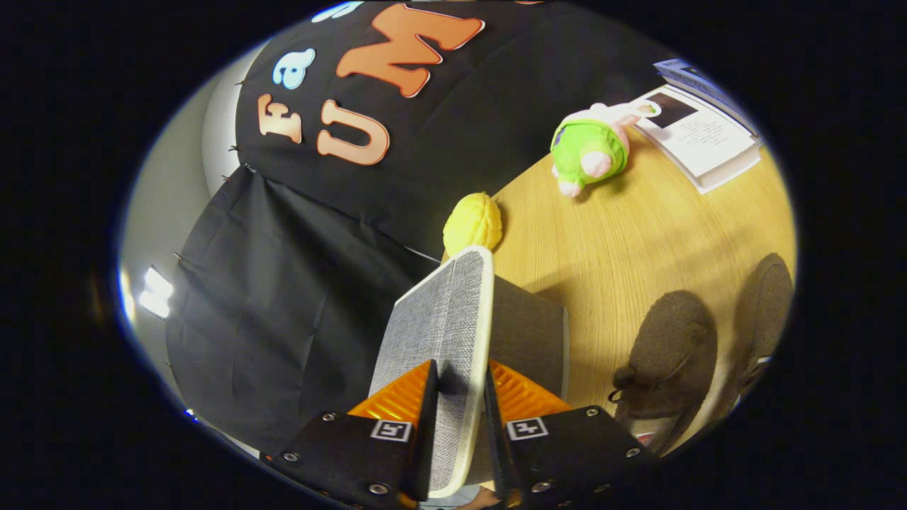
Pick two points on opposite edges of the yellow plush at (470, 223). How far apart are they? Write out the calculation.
Real size ≈ 13.0 cm
Opposite edges: (443, 228), (500, 218)
Apparent size = √((500 - 443)² + (228 - 218)²) = 58 px
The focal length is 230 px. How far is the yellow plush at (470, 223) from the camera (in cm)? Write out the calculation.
Distance = focal length × real size / apparent size = 230 × 13.0 / 58 = 51.6 cm
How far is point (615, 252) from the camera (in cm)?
24.9
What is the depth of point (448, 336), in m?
0.162
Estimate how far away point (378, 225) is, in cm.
104.4
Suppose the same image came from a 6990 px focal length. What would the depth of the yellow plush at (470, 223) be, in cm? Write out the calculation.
Distance = focal length × real size / apparent size = 6990 × 13.0 / 58 = 1566.7 cm
